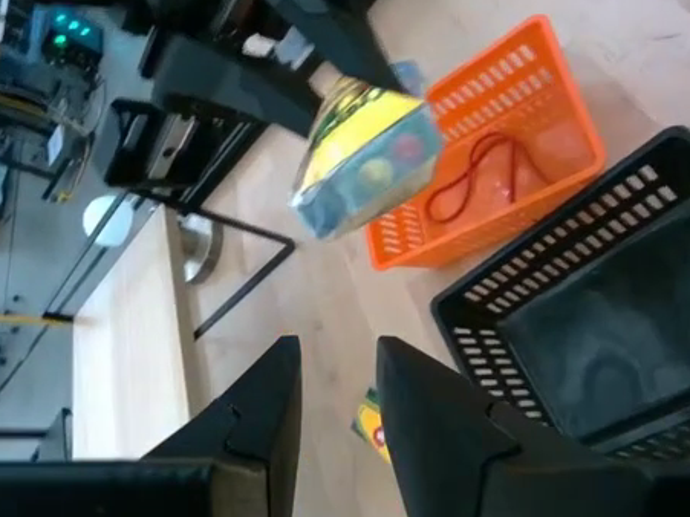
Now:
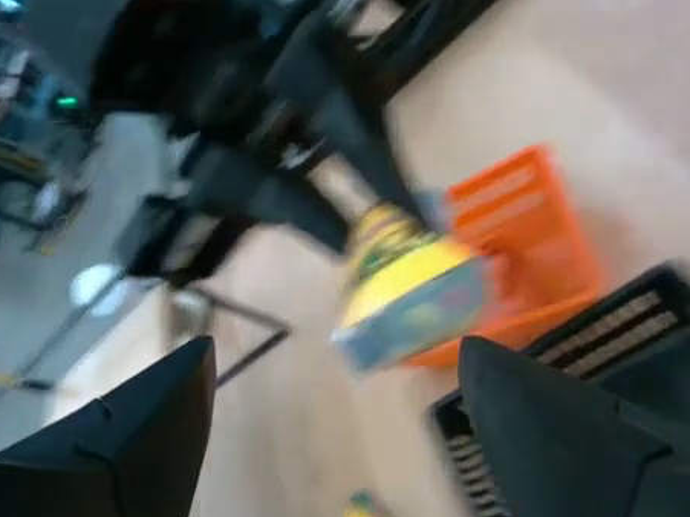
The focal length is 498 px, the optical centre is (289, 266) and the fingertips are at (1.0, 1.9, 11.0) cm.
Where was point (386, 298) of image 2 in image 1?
[337, 159]
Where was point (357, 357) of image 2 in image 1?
[315, 221]
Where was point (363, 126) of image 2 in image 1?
out of view
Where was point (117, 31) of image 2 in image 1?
out of view
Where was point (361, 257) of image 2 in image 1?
[317, 127]
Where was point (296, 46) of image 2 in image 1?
out of view
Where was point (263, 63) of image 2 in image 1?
out of view
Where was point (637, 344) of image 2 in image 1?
[639, 222]
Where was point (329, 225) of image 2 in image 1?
[296, 109]
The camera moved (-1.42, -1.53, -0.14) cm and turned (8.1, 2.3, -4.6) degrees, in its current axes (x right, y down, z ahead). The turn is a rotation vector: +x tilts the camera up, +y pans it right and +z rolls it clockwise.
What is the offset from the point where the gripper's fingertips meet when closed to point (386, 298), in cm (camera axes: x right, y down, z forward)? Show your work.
In image 1: (337, 159)
Lens distortion: small
Without the rotation = (337, 159) rotated by (-8.1, -2.3, 4.6) degrees = (322, 234)
Disparity in x = 322 - 386 = -64 px
Pixels from centre = 322 - 289 = 33 px
Depth = (focal length × move right - pixels from centre × move ahead) / disparity = (498 × (-1.42) - 33 × (-0.14)) / (-64) = (-707.16 - (-4.62)) / (-64) = -702.54 / (-64) = 11.0 cm
Right of the camera = (x - centre x) × depth / focal length = (386 - 289) × 11.0 / 498 = 2.1 cm
Down from the camera = (y - centre y) × depth / focal length = (298 - 266) × 11.0 / 498 = 0.7 cm
From the fingertips = (right, down, depth) - fingertips = (2.1, 0.7, 11.0) - (1.0, 1.9, 11.0) = (1.1, -1.2, 0.0) cm
Is that point where the fingertips would close? maybe
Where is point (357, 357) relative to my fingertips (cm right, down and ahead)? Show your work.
In image 1: (315, 221)
Lens distortion: small
Without the rotation = (315, 221) rotated by (-8.1, -2.3, 4.6) degrees = (296, 293)
Disparity in y = 293 - 357 = -64 px
Pixels from centre = 293 - 266 = 27 px
Depth = (focal length × move down - pixels from centre × move ahead) / disparity = (498 × (-1.53) - 27 × (-0.14)) / (-64) = (-761.94 - (-3.78)) / (-64) = -758.16 / (-64) = 11.8 cm
Right of the camera = (x - centre x) × depth / focal length = (357 - 289) × 11.8 / 498 = 1.6 cm
Down from the camera = (y - centre y) × depth / focal length = (357 - 266) × 11.8 / 498 = 2.2 cm
From the fingertips = (right, down, depth) - fingertips = (1.6, 2.2, 11.8) - (1.0, 1.9, 11.0) = (0.6, 0.3, 0.8) cm
Is that point where the fingertips would close? maybe
